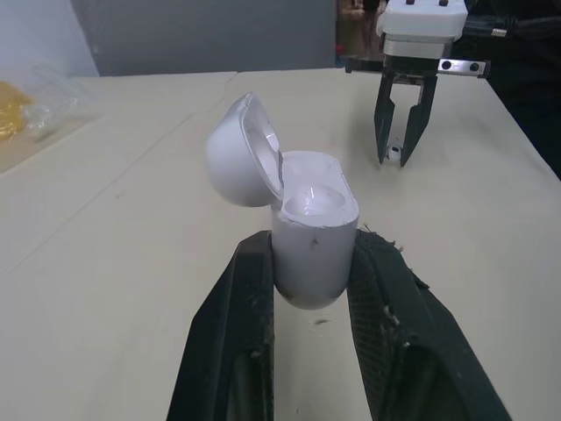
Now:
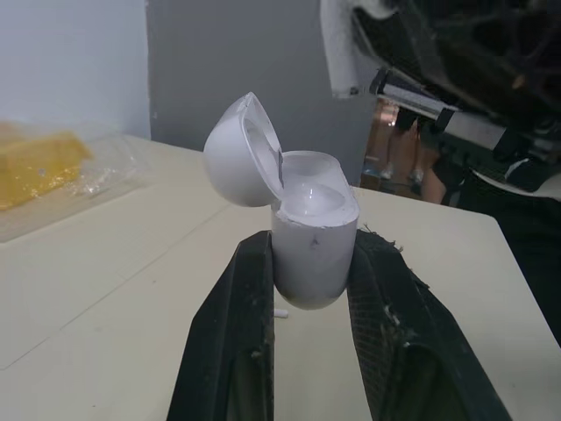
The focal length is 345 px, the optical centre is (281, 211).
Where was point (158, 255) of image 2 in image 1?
[119, 183]
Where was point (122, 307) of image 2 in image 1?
[88, 237]
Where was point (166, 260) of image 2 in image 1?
[128, 186]
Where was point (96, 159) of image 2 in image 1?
[36, 101]
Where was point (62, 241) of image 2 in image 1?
[14, 188]
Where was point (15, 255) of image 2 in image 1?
out of view
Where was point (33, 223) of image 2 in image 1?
out of view
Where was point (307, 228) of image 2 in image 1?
moved
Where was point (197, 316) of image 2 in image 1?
on the gripper
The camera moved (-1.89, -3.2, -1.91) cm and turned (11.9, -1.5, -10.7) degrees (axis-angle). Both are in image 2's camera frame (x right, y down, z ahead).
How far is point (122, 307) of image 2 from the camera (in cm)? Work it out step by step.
Same point in image 1: (88, 237)
Lens distortion: small
Corrected for the turn = (88, 237) rotated by (-11.9, 1.5, 10.7) degrees = (87, 273)
Shift in x = 87 - 122 = -35 px
Pixels from centre = 87 - 281 = -194 px
Depth = (focal length · move right - pixels from centre · move ahead) / shift = (345 · (-1.89) - (-194) · (-1.91)) / (-35) = (-652.05 - 370.54) / (-35) = -1022.59 / (-35) = 29.2 cm
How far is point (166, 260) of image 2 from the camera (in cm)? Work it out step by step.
Same point in image 1: (128, 186)
Lens distortion: small
Corrected for the turn = (128, 186) rotated by (-11.9, 1.5, 10.7) degrees = (139, 230)
Shift in y = 230 - 260 = -30 px
Pixels from centre = 230 - 211 = 19 px
Depth = (focal length · move down - pixels from centre · move ahead) / shift = (345 · (-3.2) - 19 · (-1.91)) / (-30) = (-1104 - (-36.29)) / (-30) = -1067.71 / (-30) = 35.6 cm
